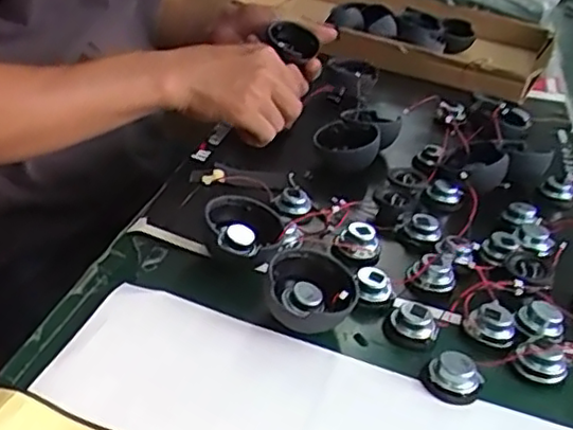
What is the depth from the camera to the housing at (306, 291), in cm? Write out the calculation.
Edges: (265, 291), (359, 291)
Real span across the line of sight ≈ 6.3 cm
Span in pixels = 359 − 265 = 94 px
Focal length ≈ 690 px
Distance from the camera = focal length × real span ÷ span in pixels = 690 × 6.3 ÷ 94 = 46.2 cm
